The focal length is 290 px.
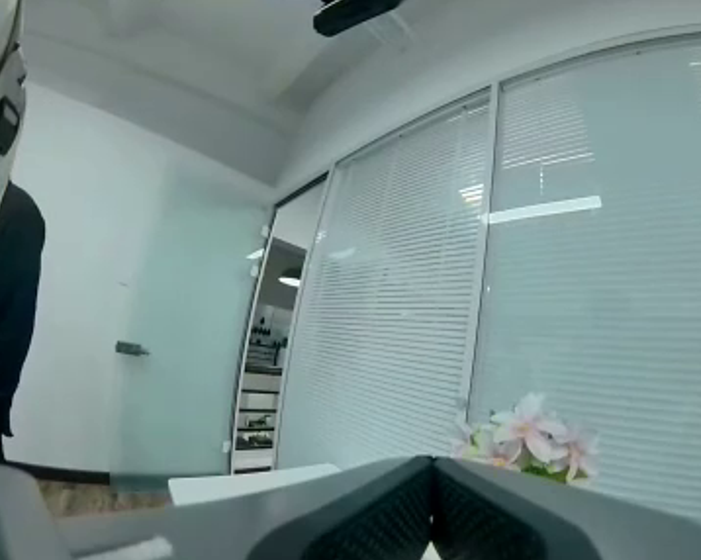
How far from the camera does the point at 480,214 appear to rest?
0.880 metres

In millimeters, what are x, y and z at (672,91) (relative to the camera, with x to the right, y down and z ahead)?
(844, -591, 450)

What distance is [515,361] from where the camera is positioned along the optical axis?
0.645m

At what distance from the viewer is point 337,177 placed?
1801 millimetres

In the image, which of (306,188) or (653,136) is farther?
(306,188)

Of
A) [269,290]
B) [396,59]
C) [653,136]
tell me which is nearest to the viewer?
[653,136]

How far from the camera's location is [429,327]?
2.990 feet

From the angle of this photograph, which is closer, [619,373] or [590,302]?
[619,373]

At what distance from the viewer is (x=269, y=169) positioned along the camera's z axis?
2663mm

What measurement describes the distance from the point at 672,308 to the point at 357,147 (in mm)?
1637

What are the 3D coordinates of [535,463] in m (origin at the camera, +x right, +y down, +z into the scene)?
(0.163, 0.170, 0.204)

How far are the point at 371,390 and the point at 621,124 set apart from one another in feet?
3.945

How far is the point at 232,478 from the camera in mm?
818

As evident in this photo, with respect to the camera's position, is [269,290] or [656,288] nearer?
[656,288]

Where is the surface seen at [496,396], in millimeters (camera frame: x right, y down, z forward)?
(366, 302, 658)

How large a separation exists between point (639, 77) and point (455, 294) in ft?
3.047

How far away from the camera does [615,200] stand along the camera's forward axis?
54.4 cm

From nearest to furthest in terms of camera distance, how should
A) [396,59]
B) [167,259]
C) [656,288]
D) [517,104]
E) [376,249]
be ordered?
[656,288] < [517,104] < [376,249] < [396,59] < [167,259]

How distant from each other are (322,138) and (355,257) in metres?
1.281

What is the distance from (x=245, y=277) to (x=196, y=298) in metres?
0.405

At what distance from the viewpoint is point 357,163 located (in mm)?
1670

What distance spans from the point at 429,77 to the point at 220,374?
2.414 meters

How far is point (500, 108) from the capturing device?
0.955m
